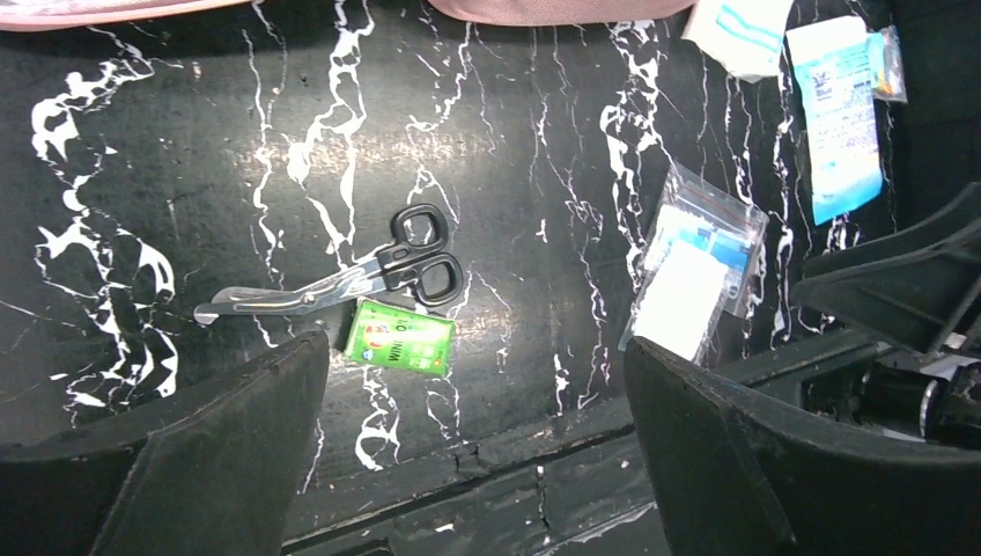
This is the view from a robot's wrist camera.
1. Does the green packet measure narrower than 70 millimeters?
yes
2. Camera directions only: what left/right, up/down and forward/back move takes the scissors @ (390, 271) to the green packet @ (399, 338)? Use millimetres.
8 millimeters right, 38 millimeters down and 14 millimeters back
